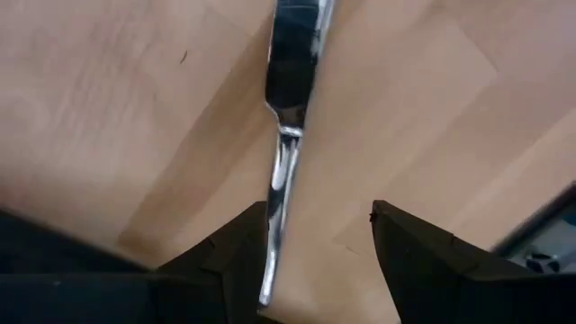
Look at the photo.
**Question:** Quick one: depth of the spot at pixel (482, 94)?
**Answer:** 13.2 centimeters.

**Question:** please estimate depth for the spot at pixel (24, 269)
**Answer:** 12.7 centimeters.

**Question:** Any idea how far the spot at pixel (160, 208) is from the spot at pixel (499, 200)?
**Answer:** 18.1 centimeters.

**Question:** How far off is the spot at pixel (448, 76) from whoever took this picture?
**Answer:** 12.6 centimeters.

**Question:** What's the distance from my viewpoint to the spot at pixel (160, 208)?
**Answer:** 14.0 centimeters.

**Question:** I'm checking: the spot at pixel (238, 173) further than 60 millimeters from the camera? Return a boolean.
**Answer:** True

